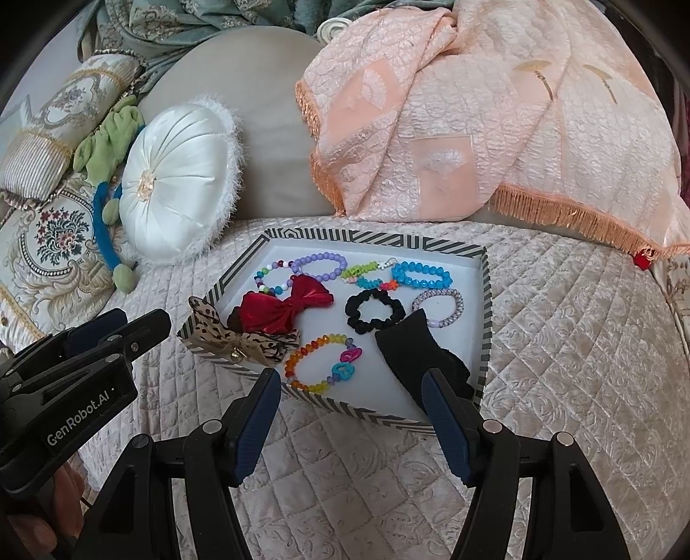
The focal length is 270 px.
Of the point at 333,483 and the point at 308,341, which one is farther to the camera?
the point at 308,341

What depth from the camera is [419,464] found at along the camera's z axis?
181 mm

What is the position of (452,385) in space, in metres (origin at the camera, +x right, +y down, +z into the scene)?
(0.085, 0.064, 0.196)

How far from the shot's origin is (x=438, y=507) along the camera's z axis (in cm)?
15.1

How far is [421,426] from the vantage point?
177mm

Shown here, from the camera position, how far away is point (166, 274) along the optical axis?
0.461 meters

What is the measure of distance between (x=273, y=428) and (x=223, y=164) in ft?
1.464

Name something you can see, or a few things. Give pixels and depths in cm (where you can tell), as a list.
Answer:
- striped-rimmed tray (486, 302): 24.8 cm
- rainbow bracelet (321, 364)
- quilted bed (582, 345)
- black pouch (410, 349): 22.5 cm
- black scrunchie (373, 310): 29.8 cm
- red bow (285, 308): 29.2 cm

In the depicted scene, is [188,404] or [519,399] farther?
[188,404]

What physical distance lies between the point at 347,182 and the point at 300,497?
452 millimetres

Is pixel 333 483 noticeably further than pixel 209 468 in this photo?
Yes

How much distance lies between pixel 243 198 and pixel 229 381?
45.3cm

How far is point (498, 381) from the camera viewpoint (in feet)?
0.712

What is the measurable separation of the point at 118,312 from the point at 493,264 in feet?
1.363

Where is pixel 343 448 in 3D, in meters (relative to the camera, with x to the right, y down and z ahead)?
(-0.003, 0.120, 0.202)

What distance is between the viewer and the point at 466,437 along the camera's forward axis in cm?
6.9

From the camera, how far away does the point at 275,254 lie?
1.347 ft

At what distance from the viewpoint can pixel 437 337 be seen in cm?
26.1
